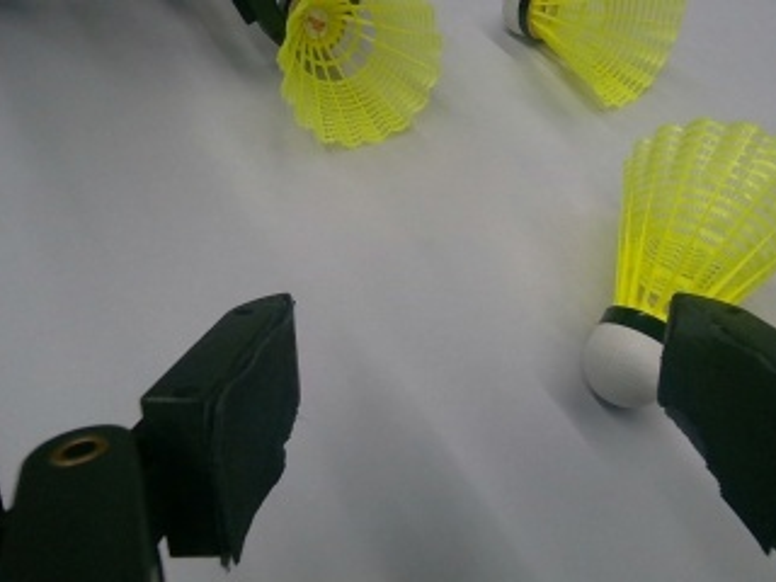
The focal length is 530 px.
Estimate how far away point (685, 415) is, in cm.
8.9
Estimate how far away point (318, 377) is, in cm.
16.0
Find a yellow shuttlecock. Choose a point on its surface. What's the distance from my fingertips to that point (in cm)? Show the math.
Where the fingertips would meet: pixel (474, 331), depth ≈ 11.2 cm
Yellow shuttlecock: pixel (360, 49), depth ≈ 21.7 cm
Forward = object depth - fingertip depth = 21.7 - 11.2 = 10.5 cm
Right of the fingertips ≈ -3.9 cm
Down from the fingertips ≈ -10.9 cm
Distance = √(forward² + right² + down²) = √(10.5² + (-3.9)² + (-10.9)²) = 15.6 cm
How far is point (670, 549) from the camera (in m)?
0.138
